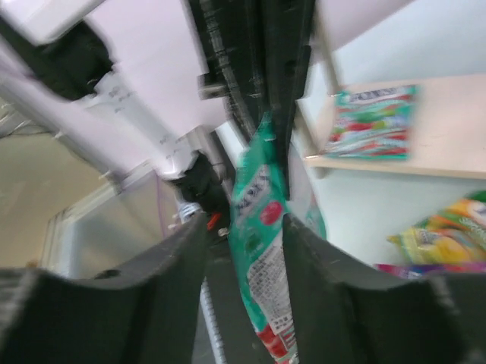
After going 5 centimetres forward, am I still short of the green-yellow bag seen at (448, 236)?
yes
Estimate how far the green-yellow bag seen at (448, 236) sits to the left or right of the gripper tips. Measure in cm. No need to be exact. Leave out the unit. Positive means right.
+27
